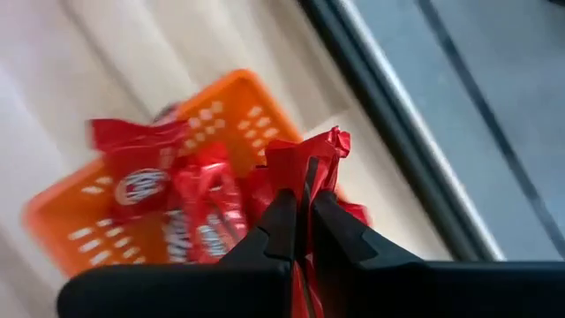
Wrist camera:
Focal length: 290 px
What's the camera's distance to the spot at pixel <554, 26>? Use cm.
130.6 cm
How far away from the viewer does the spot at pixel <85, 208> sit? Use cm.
12.9 cm
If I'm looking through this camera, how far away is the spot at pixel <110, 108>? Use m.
0.176 m
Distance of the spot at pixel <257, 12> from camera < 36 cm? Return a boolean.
True
